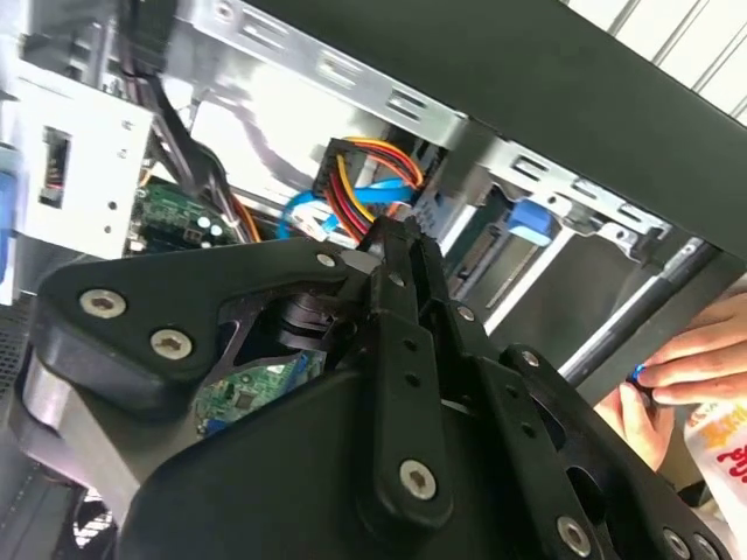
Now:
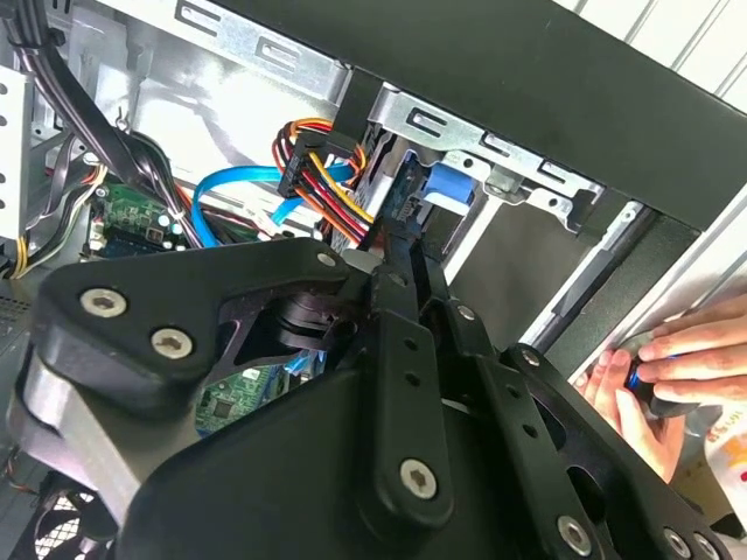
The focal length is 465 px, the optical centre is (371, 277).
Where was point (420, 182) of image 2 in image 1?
[503, 213]
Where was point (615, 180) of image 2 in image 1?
[686, 221]
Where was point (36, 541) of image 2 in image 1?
[76, 533]
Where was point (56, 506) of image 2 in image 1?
[87, 498]
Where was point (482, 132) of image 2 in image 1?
[576, 177]
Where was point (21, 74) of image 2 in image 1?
[145, 110]
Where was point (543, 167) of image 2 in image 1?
[623, 208]
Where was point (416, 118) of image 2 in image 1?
[520, 164]
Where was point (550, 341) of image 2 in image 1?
[604, 355]
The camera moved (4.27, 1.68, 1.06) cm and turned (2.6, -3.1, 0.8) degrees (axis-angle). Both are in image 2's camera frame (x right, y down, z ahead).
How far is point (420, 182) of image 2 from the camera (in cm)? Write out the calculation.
Match in image 1: (503, 213)
Lens distortion: small
With the camera's turn undone = (503, 213) rotated by (-2.6, 3.1, -0.8) degrees = (529, 231)
Disparity in x = 529 - 420 = 109 px
Pixels from centre = 529 - 371 = 158 px
Depth = (focal length × move right - pixels from centre × move ahead) / disparity = (465 × 4.27 - 158 × 1.06) / 109 = (1985.55 - 167.48) / 109 = 1818.07 / 109 = 16.7 cm
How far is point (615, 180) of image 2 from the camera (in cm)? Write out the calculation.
Match in image 1: (686, 221)
Lens distortion: small
With the camera's turn undone = (686, 221) rotated by (-2.6, 3.1, -0.8) degrees = (722, 236)
Disparity in x = 722 - 615 = 107 px
Pixels from centre = 722 - 371 = 351 px
Depth = (focal length × move right - pixels from centre × move ahead) / disparity = (465 × 4.27 - 351 × 1.06) / 107 = (1985.55 - 372.06) / 107 = 1613.49 / 107 = 15.1 cm
